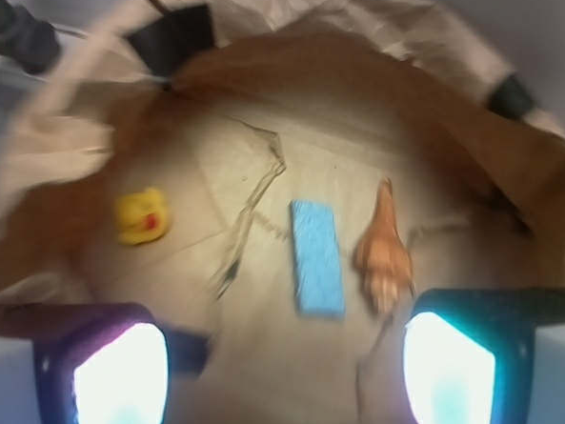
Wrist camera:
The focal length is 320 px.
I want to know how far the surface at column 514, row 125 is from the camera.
About 123 millimetres from the camera.
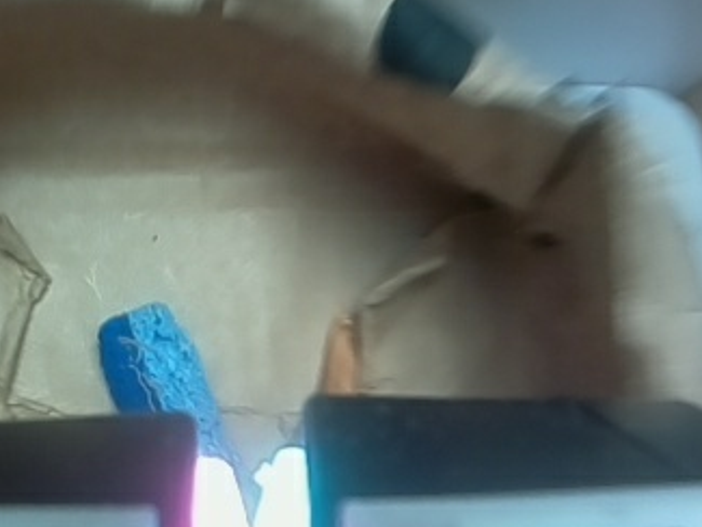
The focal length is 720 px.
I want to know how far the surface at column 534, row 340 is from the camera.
About 237 millimetres from the camera.
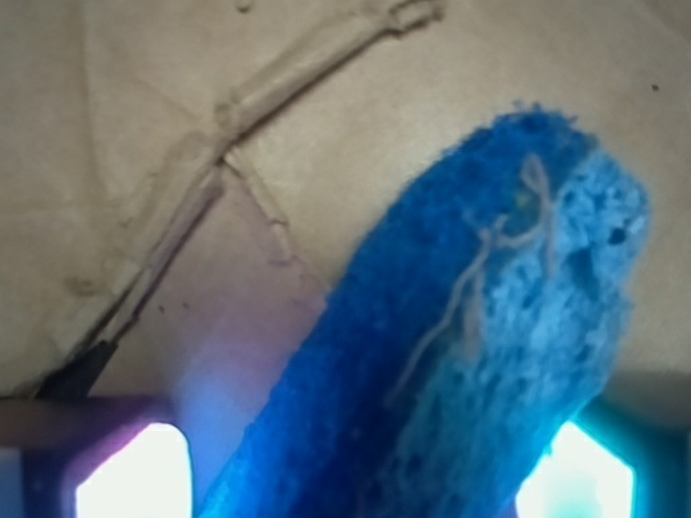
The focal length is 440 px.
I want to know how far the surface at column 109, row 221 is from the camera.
About 65 millimetres from the camera.
